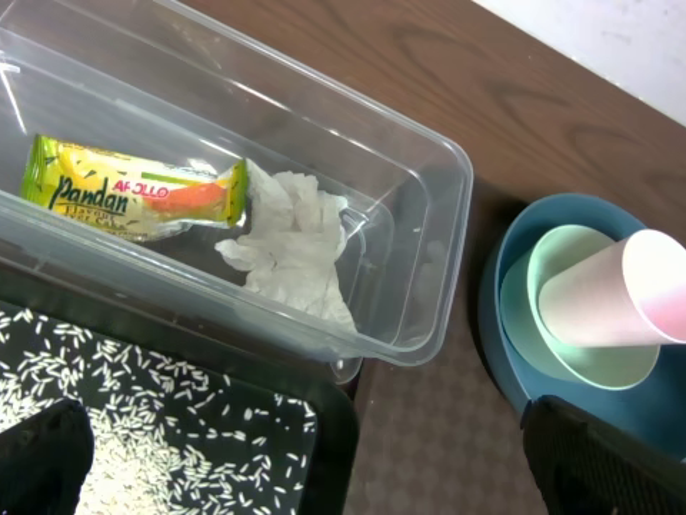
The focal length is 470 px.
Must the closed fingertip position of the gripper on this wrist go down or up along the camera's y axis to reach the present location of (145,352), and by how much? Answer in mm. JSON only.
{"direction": "down", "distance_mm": 22}

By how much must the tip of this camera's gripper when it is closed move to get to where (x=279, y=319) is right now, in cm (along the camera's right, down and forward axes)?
(-2.1, -0.5, 12.0)

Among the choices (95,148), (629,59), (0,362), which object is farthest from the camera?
(629,59)

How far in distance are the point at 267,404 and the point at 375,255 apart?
12.7 cm

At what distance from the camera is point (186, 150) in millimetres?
313

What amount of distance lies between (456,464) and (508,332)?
0.100m

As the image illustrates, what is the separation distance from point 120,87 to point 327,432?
0.266 meters

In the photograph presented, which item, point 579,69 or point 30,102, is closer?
point 30,102

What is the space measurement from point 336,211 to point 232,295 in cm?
14.0

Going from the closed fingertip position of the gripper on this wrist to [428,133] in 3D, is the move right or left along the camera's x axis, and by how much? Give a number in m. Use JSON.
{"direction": "right", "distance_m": 0.056}

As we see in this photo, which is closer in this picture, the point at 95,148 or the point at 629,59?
the point at 95,148

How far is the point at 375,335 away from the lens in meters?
0.290

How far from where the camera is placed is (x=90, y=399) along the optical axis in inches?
9.64

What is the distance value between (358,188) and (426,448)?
0.597 feet

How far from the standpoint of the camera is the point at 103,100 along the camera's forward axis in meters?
0.303

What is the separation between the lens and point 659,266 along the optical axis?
32.7 cm

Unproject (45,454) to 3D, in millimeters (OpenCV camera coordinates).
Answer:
(-51, 34, 75)

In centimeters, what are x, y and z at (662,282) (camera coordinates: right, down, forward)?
(21.4, 1.7, 32.8)

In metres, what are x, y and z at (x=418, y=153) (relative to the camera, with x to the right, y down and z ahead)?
(0.043, -0.061, 0.277)

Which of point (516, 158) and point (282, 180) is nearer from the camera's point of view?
point (282, 180)

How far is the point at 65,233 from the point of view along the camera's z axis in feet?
0.584

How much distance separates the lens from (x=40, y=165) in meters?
0.254

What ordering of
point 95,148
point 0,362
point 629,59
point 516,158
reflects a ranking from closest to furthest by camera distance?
1. point 0,362
2. point 95,148
3. point 516,158
4. point 629,59

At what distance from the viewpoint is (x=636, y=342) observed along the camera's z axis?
1.041 feet

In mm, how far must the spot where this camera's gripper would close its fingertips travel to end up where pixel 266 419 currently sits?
199

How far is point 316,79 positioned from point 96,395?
212 millimetres

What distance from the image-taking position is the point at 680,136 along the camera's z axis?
0.557 metres
